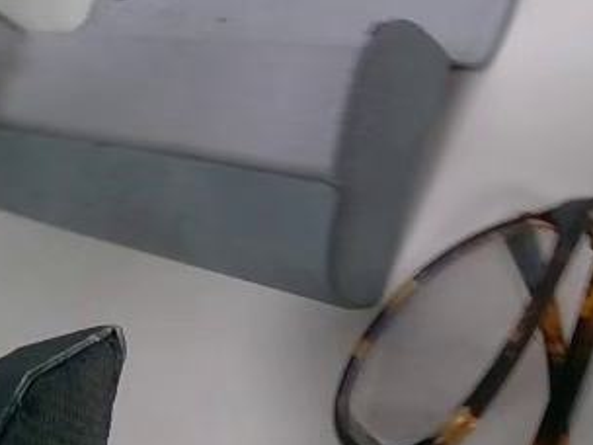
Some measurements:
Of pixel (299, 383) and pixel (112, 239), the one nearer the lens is pixel (299, 383).
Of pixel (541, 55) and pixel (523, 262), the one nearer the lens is pixel (523, 262).
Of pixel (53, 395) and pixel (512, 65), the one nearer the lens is pixel (53, 395).
